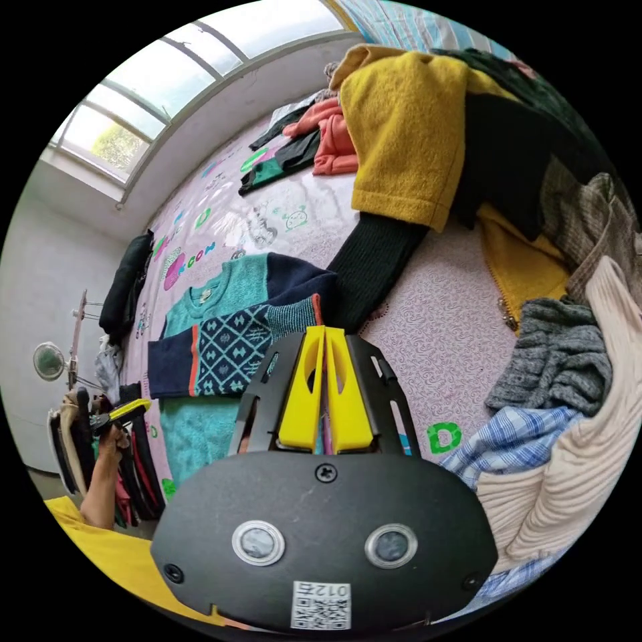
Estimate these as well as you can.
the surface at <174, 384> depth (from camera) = 28 centimetres
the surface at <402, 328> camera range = 19 centimetres
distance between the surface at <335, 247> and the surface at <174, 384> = 37 centimetres
